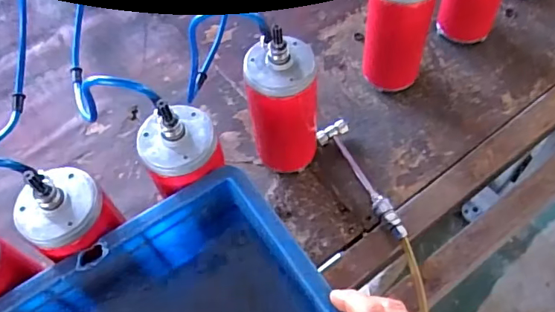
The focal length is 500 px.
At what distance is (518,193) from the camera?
59.6cm

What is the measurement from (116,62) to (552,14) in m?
0.643

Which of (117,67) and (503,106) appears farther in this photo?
(117,67)

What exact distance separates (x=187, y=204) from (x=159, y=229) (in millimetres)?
34

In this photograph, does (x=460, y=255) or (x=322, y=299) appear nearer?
(x=322, y=299)

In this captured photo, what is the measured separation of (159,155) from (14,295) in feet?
0.549

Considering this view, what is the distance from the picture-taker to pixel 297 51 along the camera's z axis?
1.642 feet

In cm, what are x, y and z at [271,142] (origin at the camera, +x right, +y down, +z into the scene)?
(-0.7, -1.6, 57.5)

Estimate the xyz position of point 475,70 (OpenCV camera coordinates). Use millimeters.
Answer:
(275, -119, 686)

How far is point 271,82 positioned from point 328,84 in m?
0.223

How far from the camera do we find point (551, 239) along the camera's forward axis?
134.3 centimetres

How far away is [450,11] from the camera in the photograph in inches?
26.01

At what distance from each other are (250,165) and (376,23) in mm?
233

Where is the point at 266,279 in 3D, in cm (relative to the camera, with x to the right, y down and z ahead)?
(-1.1, 12.8, 51.4)

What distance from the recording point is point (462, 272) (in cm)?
55.2

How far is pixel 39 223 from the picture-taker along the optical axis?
1.379 ft

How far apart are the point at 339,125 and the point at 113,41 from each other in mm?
375

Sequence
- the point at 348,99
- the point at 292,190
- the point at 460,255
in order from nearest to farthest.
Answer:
1. the point at 460,255
2. the point at 292,190
3. the point at 348,99

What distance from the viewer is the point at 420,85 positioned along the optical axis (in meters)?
0.685

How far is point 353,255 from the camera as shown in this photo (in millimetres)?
567

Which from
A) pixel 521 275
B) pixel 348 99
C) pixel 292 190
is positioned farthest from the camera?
pixel 521 275

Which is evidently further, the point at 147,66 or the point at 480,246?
the point at 147,66

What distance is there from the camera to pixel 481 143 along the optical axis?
625 millimetres
